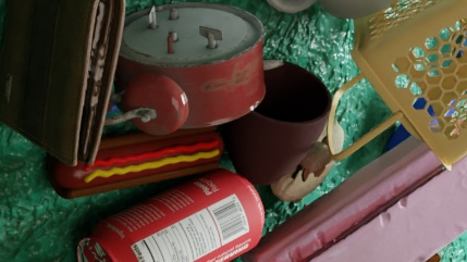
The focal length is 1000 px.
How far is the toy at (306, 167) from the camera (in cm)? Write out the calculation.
Opposite edges: (344, 132), (277, 199)
Physical size ≈ 8.5 cm
Apparent size = √((344 - 277)² + (199 - 132)²) = 95 px
Distance = focal length × physical size / apparent size = 1000 × 8.5 / 95 = 89.5 cm
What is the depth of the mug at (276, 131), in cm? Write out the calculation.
Opposite edges: (313, 74), (239, 175)
Physical size ≈ 10.5 cm
Apparent size = √((313 - 239)² + (175 - 74)²) = 125 px
Distance = focal length × physical size / apparent size = 1000 × 10.5 / 125 = 84.0 cm
